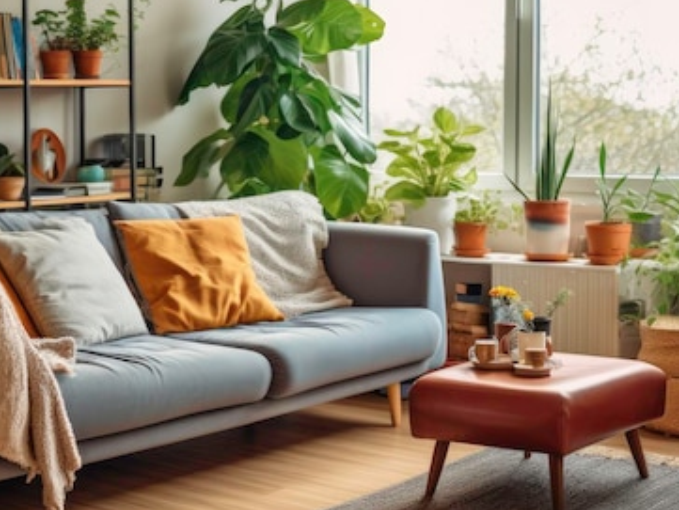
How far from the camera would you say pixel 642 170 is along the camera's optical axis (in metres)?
5.86

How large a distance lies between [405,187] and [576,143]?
76cm

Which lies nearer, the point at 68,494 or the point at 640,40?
the point at 68,494

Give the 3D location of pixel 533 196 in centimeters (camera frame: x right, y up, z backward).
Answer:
(83, 25, -608)

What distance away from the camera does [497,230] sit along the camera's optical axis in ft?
20.0

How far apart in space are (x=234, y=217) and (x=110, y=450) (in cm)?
138

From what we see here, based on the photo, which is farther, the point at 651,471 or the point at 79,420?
the point at 651,471

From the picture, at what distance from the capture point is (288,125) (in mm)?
5654

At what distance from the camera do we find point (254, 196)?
5.49m

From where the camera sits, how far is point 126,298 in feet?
14.7

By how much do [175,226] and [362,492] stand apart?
1.18 m

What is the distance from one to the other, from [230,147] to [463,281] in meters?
1.12

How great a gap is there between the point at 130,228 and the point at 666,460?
191 cm

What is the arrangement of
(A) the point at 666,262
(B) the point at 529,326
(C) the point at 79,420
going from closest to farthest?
(C) the point at 79,420 → (B) the point at 529,326 → (A) the point at 666,262

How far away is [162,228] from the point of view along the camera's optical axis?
4.79 metres

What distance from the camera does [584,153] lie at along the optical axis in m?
5.98

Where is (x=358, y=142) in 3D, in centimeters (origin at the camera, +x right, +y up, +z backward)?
(8, 47, -584)

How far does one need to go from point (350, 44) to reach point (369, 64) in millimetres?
670

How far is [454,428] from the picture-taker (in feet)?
13.1

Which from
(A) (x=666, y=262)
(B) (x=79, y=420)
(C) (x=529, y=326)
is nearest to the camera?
(B) (x=79, y=420)

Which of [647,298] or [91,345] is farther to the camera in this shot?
[647,298]

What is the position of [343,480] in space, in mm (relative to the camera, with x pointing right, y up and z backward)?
(11, -694, -4355)

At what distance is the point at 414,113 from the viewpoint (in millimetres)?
6447
